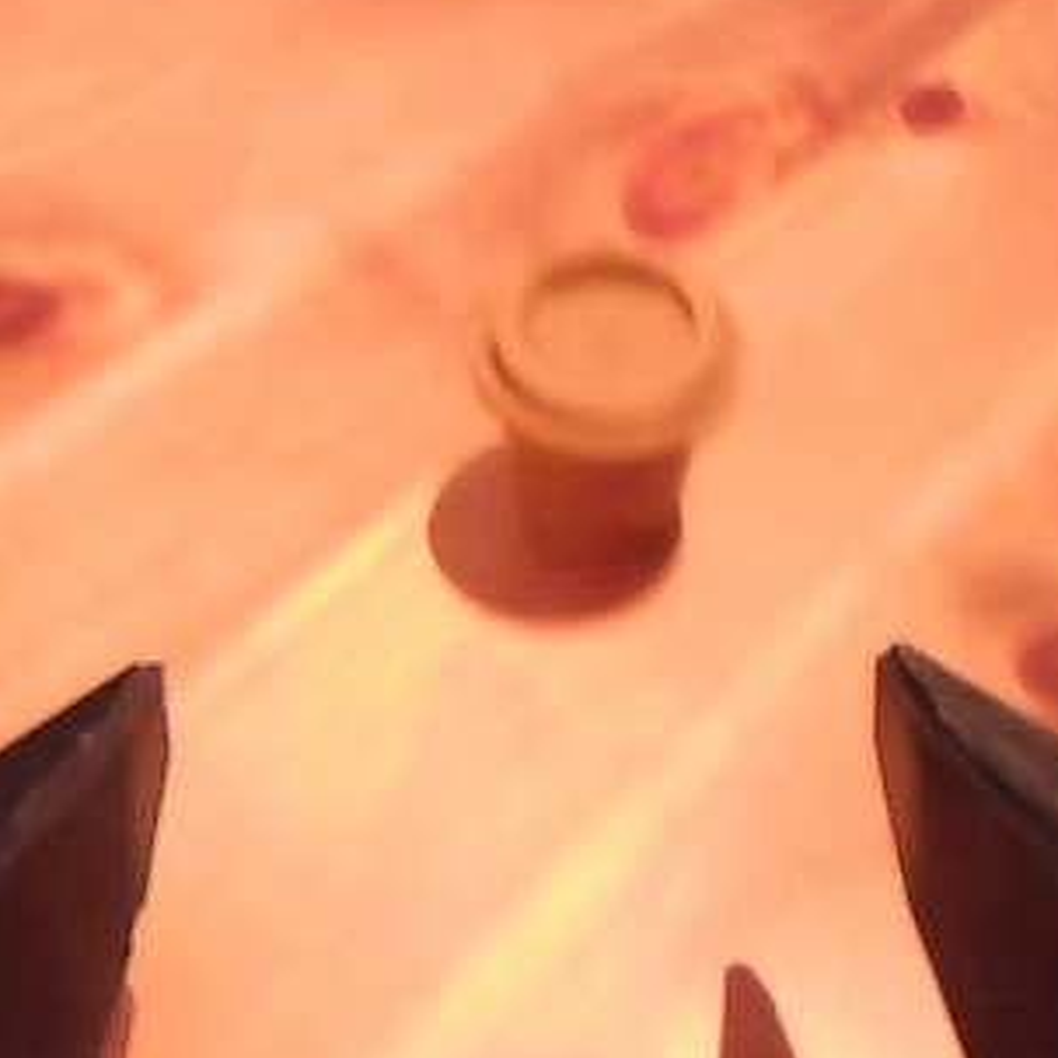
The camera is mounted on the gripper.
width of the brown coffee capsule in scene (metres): 0.027
